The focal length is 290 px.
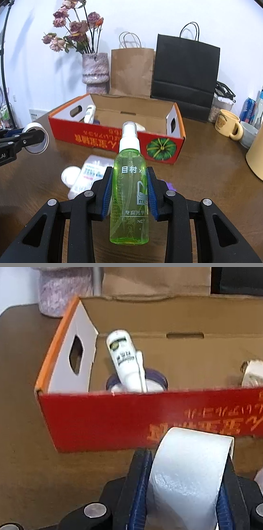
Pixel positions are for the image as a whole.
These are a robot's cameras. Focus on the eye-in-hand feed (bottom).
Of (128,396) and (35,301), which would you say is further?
(35,301)

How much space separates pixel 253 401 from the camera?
22.8cm

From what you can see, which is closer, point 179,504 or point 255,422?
point 179,504

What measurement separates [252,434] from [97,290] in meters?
0.45

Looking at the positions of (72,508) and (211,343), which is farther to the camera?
(211,343)

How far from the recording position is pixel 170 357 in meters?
0.39

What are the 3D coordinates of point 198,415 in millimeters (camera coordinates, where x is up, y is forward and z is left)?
(-14, 235, -55)

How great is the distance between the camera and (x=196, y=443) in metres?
0.10

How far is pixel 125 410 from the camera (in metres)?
0.23

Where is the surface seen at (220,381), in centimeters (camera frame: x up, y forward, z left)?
(2.0, 34.0, -10.7)

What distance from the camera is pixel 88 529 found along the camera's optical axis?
0.07 meters

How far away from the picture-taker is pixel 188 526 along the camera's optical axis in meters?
0.10

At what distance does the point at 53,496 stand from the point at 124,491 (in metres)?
0.16

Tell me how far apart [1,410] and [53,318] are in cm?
25.0

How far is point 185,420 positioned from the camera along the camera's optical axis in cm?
23.9

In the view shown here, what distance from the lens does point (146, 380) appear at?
0.33 m

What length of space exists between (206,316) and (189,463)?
1.179 feet

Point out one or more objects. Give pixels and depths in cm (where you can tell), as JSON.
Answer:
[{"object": "white bottle", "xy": [126, 364], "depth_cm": 30.3}, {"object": "red cardboard box", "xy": [182, 420]}]
